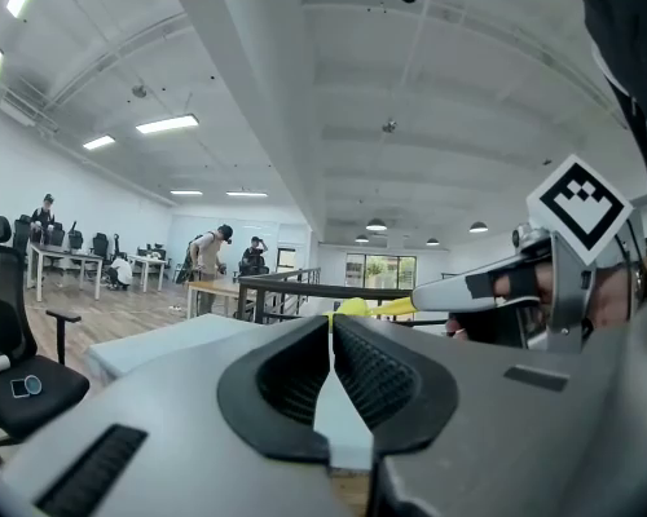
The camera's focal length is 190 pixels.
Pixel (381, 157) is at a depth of 3.83 m.
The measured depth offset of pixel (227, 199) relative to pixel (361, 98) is 3.07 m.
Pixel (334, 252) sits 6.59 m from the camera.
